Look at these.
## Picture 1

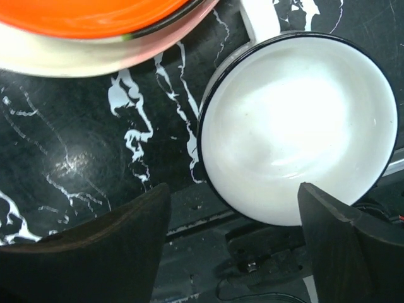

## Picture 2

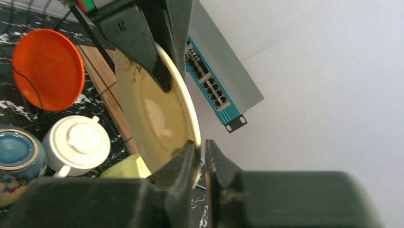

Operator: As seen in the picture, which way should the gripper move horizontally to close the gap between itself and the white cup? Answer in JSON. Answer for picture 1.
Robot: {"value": "right"}
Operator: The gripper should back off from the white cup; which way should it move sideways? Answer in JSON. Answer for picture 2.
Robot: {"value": "right"}
